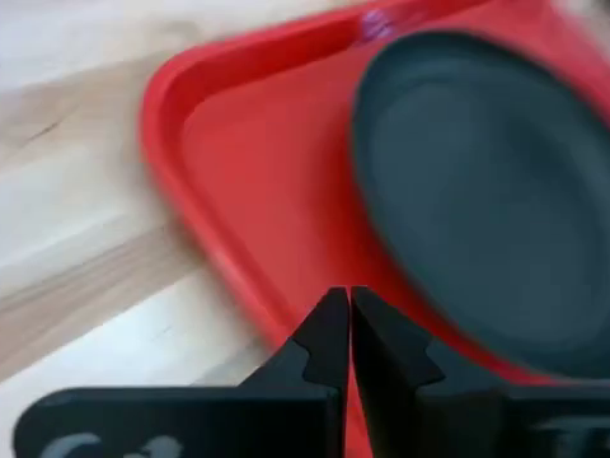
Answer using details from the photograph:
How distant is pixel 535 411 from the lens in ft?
0.114

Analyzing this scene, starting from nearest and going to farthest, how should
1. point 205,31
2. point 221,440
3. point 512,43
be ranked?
point 221,440
point 205,31
point 512,43

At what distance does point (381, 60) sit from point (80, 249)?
0.203m

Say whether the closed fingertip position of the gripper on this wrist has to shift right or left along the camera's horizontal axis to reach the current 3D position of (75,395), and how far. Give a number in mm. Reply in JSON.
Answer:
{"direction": "left", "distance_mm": 31}

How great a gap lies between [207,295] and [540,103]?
0.312 meters

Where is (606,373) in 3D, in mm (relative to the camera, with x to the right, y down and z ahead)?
(165, 79, 220)

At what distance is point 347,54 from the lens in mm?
298

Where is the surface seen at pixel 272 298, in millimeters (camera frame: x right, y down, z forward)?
(-15, 33, 197)

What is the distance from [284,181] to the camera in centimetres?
23.4

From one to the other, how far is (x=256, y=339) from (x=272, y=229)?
0.058 m

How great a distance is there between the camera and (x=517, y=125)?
31.9 centimetres

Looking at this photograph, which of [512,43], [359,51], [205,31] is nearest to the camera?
[205,31]

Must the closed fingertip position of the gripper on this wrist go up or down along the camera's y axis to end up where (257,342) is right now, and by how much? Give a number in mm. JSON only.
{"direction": "down", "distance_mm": 33}

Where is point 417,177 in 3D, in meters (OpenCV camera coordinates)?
(0.072, -0.033, 0.261)

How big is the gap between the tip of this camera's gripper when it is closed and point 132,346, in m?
0.112

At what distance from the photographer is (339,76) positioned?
0.936ft

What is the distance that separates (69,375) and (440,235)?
8.01 inches

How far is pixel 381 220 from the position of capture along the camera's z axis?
23.0cm

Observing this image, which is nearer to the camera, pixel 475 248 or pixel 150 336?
pixel 150 336

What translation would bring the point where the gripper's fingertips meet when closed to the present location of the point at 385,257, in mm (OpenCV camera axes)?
(35, -4, 126)

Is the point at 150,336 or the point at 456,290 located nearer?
the point at 150,336

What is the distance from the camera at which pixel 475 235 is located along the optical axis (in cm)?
25.8

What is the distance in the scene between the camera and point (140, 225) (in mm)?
198

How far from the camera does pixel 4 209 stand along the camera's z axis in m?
0.182

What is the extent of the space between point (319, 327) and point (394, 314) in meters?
0.018

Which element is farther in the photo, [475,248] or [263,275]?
[475,248]

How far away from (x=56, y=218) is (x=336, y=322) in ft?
0.529
